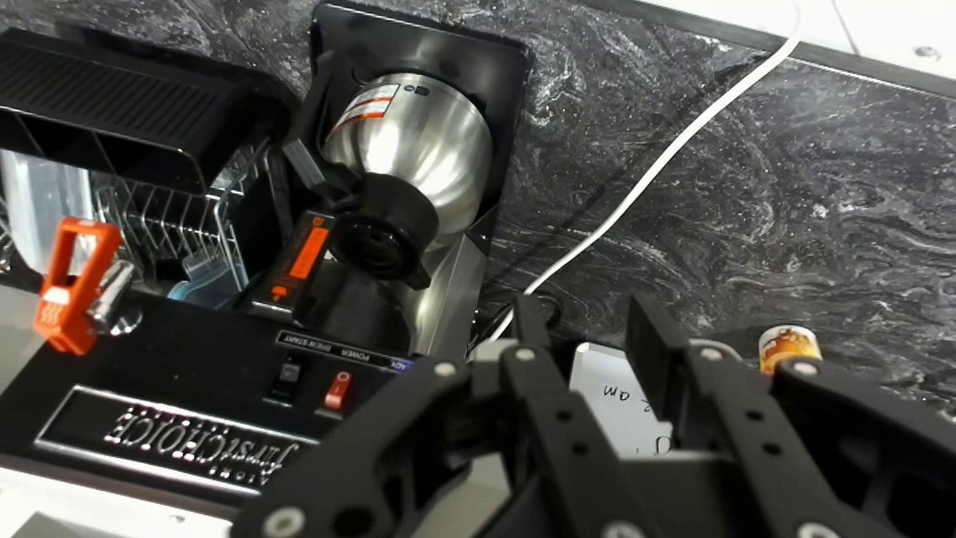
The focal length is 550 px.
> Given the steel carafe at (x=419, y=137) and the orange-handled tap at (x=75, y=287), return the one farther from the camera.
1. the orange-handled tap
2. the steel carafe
2
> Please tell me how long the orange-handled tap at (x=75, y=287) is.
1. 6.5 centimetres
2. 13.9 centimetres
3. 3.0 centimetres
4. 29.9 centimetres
1
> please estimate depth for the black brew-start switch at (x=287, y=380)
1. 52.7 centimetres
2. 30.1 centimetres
2
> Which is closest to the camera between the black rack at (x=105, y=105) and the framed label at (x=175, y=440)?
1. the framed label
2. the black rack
1
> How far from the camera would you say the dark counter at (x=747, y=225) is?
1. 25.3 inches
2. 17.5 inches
1
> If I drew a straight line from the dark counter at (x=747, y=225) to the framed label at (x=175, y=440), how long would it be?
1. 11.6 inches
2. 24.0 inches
2
